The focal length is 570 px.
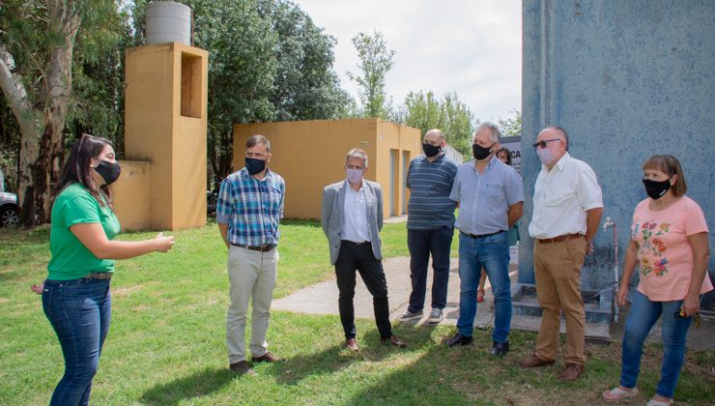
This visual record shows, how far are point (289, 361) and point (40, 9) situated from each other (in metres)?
14.4

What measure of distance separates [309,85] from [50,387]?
21.9 meters

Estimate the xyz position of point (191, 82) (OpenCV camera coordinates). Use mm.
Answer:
(-4760, -3456, 16234)

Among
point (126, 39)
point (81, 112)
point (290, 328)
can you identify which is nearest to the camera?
point (290, 328)

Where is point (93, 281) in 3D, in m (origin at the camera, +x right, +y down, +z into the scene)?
(-1.52, 0.45, 3.25)

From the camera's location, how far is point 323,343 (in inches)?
214

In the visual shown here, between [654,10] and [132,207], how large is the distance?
498 inches

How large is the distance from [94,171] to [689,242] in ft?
12.6

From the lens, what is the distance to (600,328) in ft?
17.8

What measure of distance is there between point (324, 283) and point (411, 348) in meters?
3.22

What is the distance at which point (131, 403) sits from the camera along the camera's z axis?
163 inches

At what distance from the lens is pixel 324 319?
6.21 meters

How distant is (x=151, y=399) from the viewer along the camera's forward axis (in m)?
4.21

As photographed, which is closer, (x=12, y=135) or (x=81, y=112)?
(x=81, y=112)

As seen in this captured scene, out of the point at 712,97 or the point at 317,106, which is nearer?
the point at 712,97

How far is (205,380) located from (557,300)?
294 cm

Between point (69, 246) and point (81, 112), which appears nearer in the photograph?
point (69, 246)

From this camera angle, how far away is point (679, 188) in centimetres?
389

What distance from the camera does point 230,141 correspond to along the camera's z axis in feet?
77.2

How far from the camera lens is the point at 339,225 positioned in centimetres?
520

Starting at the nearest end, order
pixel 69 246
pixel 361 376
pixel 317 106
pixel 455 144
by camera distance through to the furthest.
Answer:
pixel 69 246 → pixel 361 376 → pixel 317 106 → pixel 455 144

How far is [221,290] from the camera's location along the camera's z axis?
7879 mm

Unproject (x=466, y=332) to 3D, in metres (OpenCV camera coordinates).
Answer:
(1.02, 1.21, 5.32)
